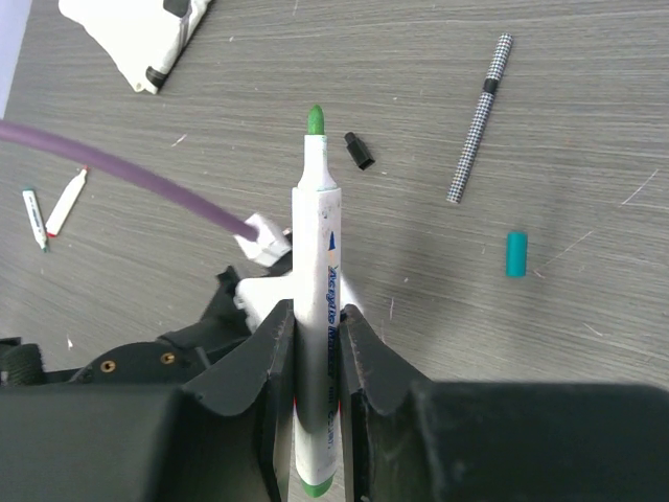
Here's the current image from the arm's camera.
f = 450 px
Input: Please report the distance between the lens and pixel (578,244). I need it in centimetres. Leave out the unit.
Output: 30.3
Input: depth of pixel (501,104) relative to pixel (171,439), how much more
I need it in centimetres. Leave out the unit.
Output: 30.2
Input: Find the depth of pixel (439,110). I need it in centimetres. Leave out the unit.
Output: 36.1
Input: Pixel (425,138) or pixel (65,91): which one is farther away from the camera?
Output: pixel (65,91)
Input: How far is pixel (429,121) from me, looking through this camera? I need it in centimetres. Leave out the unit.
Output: 36.5
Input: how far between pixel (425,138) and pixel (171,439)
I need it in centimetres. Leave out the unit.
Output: 35.5
